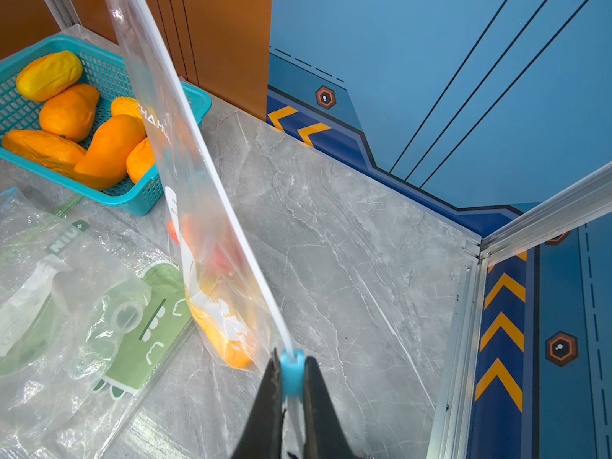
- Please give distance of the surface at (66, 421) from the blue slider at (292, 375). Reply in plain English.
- Straight line: 426mm.
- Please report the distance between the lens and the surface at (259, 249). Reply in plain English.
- It's roughly 469mm from the lens.
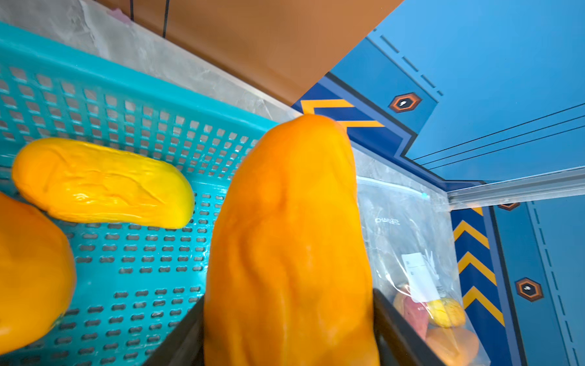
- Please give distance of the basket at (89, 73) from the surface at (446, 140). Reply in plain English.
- Straight line: 524mm.
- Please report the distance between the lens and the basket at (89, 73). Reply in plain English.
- It's roughly 130mm from the lens.
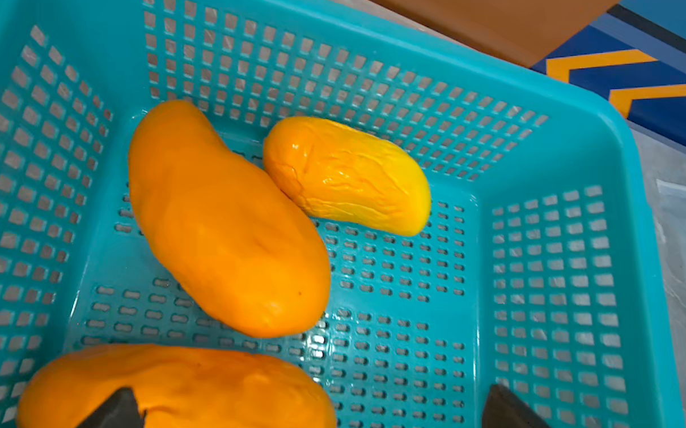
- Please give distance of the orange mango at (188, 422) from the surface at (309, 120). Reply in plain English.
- Straight line: 163mm.
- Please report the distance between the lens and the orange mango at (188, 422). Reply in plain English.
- It's roughly 165mm from the lens.
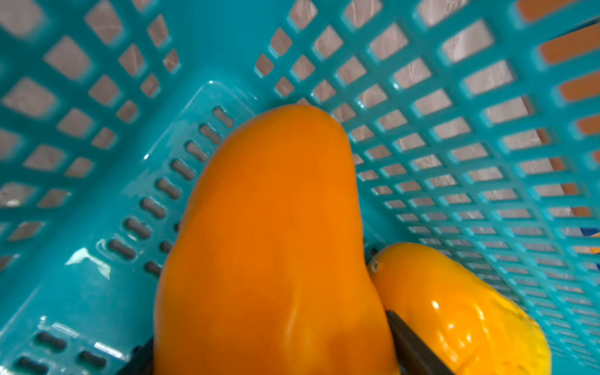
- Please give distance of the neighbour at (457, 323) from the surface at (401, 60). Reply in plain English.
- Straight line: 89mm.
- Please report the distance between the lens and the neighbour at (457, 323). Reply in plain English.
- It's roughly 95mm from the lens.
